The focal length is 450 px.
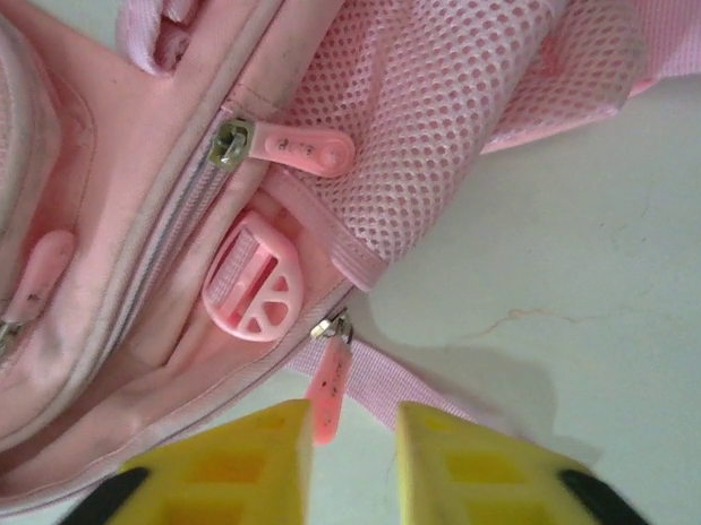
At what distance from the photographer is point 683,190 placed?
0.145 meters

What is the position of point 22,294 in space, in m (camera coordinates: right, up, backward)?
(-0.099, -0.010, -0.132)

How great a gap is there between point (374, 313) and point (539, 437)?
0.078 metres

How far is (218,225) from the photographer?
13.4cm

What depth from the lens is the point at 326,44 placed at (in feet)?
0.426

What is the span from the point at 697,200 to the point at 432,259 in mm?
89

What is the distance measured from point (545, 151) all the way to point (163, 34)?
127 mm

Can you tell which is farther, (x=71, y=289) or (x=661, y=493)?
(x=661, y=493)

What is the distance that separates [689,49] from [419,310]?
4.82 inches

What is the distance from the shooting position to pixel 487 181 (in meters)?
0.162

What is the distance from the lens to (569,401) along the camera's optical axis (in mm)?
163

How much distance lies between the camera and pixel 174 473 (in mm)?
64

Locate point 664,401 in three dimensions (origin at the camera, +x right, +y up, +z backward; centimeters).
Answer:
(10.9, -4.8, -15.4)

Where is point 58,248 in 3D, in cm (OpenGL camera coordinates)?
(-8.7, 0.4, -13.1)

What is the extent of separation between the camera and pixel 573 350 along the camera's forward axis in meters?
0.161

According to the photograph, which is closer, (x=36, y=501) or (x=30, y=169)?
(x=30, y=169)

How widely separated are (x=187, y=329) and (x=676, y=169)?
16.9 centimetres

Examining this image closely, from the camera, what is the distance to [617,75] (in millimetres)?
123

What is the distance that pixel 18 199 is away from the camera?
126 millimetres

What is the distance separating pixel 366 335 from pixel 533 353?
65mm

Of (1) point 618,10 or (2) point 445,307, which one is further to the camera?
(2) point 445,307
